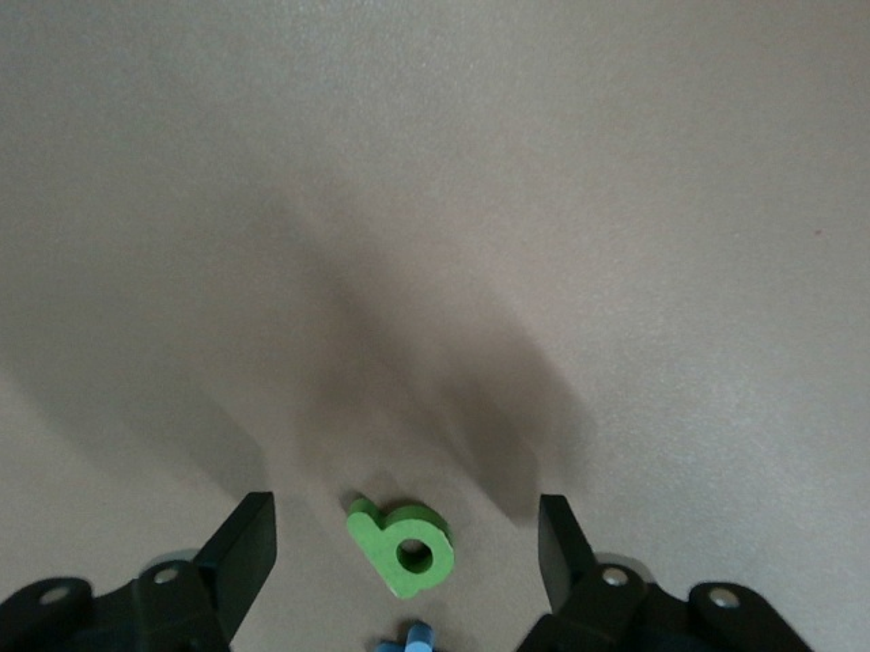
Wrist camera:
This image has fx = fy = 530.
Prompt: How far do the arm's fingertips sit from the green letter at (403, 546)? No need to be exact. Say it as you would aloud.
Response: five millimetres

